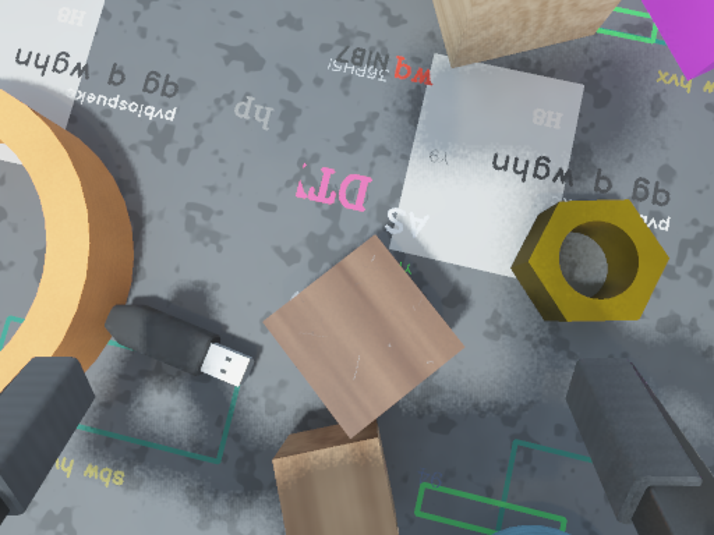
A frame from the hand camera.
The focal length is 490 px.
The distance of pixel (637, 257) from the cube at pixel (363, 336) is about 7.7 cm.
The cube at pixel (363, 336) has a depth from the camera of 11.2 cm.
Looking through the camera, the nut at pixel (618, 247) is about 13.8 cm away.
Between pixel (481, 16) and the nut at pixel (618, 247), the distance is 7.3 cm.
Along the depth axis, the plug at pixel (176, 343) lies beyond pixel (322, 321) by 2.1 cm.
